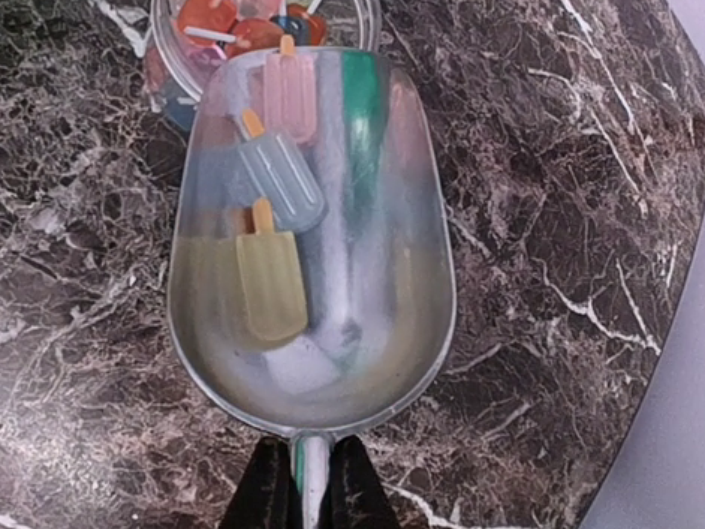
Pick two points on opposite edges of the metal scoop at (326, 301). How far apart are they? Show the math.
True span ≈ 5.7 cm
Endpoints: (169, 301), (454, 301)
Span in pixels = 454 - 169 = 285 px
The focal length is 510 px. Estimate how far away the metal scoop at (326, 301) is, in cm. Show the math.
Depth = focal length × true span / span in pixels = 510 × 5.7 / 285 = 10.2 cm
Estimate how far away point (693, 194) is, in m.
0.384
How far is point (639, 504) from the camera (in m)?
0.311
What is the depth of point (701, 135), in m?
0.398
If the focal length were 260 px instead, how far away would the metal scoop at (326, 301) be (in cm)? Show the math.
Depth = focal length × true span / span in pixels = 260 × 5.7 / 285 = 5.2 cm
